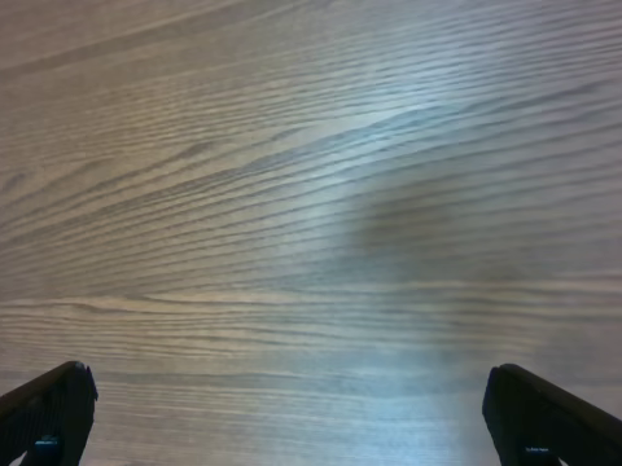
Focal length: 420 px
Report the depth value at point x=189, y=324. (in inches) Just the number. 13.8
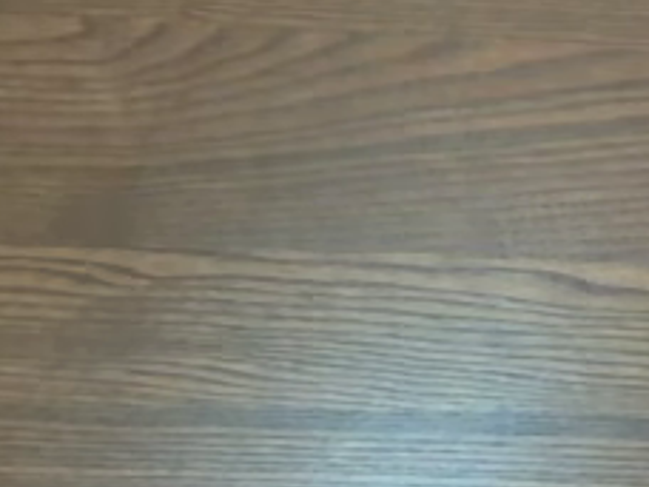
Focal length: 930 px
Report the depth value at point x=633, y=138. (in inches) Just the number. 17.9
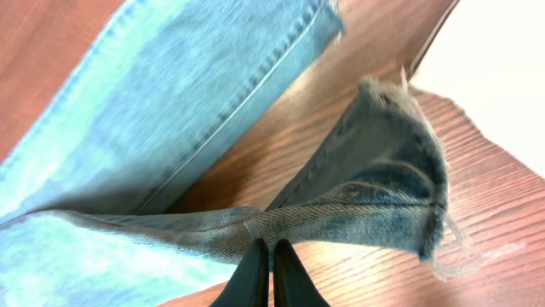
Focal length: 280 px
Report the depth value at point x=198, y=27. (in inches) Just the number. 9.3
